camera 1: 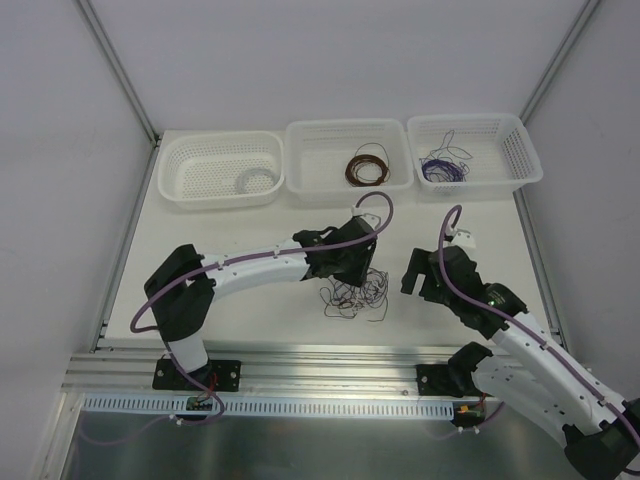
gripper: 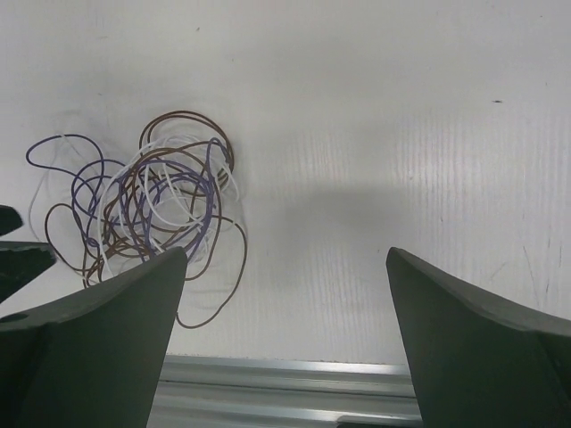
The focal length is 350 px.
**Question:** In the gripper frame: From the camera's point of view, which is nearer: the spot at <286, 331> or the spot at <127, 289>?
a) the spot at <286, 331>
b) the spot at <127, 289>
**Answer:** b

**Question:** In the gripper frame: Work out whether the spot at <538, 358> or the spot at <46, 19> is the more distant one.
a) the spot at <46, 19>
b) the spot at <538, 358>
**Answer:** a

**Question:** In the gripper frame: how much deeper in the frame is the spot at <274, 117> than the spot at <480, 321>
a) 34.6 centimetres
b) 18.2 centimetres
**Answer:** b

